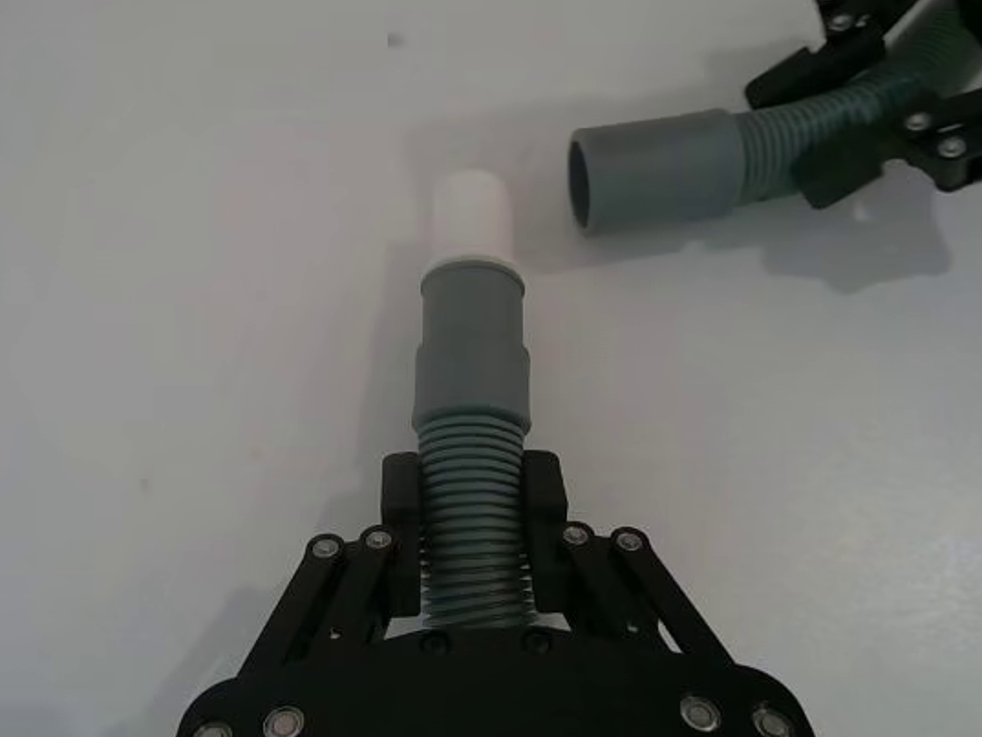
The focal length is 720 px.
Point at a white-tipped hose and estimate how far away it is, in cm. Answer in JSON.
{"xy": [470, 346], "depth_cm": 15.4}
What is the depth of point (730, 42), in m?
0.205
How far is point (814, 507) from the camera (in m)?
0.153
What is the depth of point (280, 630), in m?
0.121
